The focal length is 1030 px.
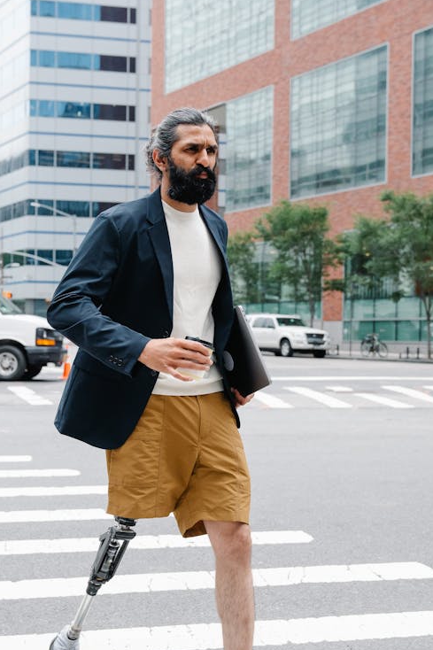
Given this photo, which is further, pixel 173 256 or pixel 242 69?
pixel 242 69

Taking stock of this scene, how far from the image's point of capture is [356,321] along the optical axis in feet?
166

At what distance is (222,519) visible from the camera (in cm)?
342

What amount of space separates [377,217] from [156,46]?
100ft

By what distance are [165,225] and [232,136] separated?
60161mm

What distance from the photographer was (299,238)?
47.0 m

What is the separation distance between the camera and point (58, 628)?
15.2 feet

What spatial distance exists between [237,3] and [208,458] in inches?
2425

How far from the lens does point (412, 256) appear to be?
128 feet

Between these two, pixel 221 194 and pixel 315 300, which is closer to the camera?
pixel 315 300

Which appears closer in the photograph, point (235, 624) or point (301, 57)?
point (235, 624)

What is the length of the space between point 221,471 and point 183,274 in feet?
2.26

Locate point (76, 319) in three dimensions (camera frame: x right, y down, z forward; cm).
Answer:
(-45, -2, 335)

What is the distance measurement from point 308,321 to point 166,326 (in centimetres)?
5087

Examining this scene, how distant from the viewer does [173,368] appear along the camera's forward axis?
3.25 metres

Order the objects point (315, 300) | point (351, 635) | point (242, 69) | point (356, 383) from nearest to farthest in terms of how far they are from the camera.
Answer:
point (351, 635), point (356, 383), point (315, 300), point (242, 69)

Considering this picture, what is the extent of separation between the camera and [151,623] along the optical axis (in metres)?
4.69

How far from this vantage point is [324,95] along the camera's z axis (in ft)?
175

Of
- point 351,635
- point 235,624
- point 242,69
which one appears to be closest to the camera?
point 235,624

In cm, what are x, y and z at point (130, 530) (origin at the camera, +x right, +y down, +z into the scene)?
(-30, 73, 363)

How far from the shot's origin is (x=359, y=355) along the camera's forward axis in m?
42.7

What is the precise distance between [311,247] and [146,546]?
1649 inches

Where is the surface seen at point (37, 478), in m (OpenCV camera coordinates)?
(-1.52, 1.31, 8.77)
